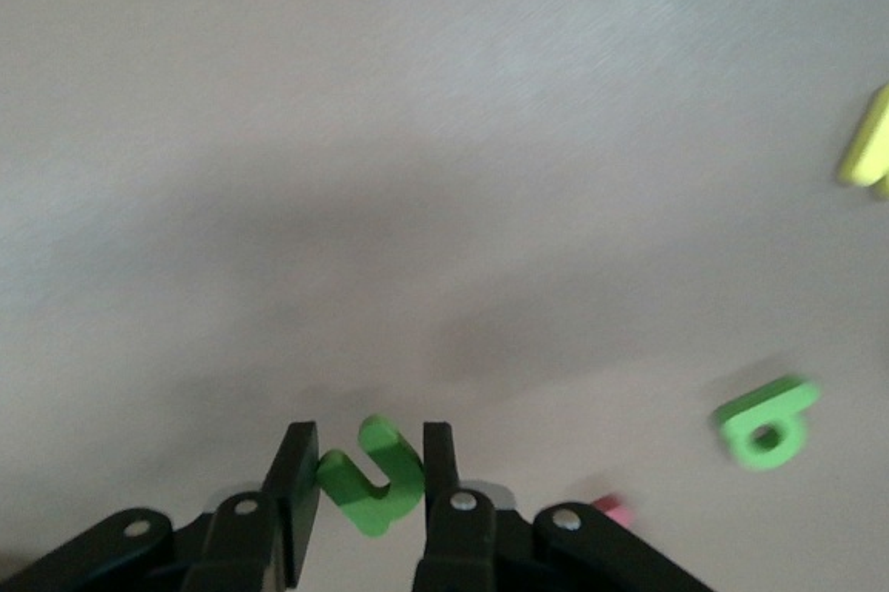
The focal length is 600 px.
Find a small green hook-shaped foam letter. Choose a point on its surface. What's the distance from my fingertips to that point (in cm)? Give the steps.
Where the fingertips would meet: at (369, 452), depth ≈ 16.4 cm
Small green hook-shaped foam letter: at (372, 506), depth ≈ 15.0 cm
Forward = object depth - fingertip depth = 15.0 - 16.4 = -1.4 cm
Right of the fingertips ≈ 0.2 cm
Down from the fingertips ≈ 0.9 cm
Distance = √(forward² + right² + down²) = √((-1.4)² + 0.2² + 0.9²) = 1.7 cm
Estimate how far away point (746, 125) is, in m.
0.195
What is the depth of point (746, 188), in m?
0.198
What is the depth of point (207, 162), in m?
0.202
